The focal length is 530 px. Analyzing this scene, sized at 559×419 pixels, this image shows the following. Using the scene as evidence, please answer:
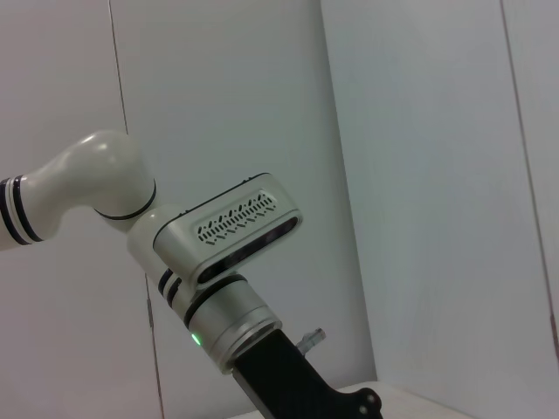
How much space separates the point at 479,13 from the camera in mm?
603

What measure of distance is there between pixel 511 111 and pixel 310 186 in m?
0.40

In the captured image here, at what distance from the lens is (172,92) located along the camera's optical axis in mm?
844

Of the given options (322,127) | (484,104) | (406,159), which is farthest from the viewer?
(322,127)

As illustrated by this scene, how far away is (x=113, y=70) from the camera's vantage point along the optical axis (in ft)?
2.68

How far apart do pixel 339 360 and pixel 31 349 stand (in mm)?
483

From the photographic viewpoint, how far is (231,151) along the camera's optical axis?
0.87 meters

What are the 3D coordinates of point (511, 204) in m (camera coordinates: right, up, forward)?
(0.252, 0.007, 0.595)

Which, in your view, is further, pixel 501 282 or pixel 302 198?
pixel 302 198

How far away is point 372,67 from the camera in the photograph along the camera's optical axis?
2.657 ft

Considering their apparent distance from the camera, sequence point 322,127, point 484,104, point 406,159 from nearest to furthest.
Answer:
point 484,104 < point 406,159 < point 322,127

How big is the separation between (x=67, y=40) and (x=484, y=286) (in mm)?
683

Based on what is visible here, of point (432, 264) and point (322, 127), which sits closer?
point (432, 264)

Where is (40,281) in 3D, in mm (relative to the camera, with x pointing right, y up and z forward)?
(-352, -102, 768)

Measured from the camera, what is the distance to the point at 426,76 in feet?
2.30

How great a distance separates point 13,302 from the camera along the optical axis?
2.479 ft

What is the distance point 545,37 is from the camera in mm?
526

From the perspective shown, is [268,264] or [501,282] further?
[268,264]

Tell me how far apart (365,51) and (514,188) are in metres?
0.35

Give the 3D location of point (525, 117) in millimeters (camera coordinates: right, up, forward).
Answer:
(252, 98, 560)

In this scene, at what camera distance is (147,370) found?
2.647ft

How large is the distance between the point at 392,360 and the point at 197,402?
0.32 metres

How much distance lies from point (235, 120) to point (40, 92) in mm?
292
